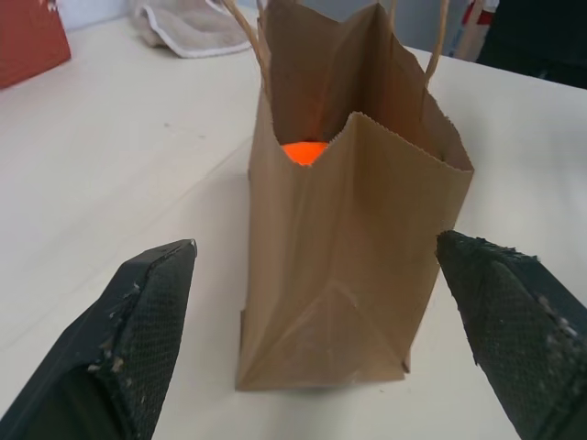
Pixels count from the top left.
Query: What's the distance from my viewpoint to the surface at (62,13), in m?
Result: It's roughly 0.532 metres from the lens.
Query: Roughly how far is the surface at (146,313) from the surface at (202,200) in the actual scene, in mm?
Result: Around 256 millimetres, point to point.
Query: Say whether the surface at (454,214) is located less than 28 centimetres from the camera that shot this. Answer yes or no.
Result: Yes.
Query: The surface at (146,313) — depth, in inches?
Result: That's 2.7 inches.
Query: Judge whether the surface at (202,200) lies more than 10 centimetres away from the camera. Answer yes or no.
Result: Yes.
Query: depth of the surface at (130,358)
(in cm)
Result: I'd estimate 6.1 centimetres.
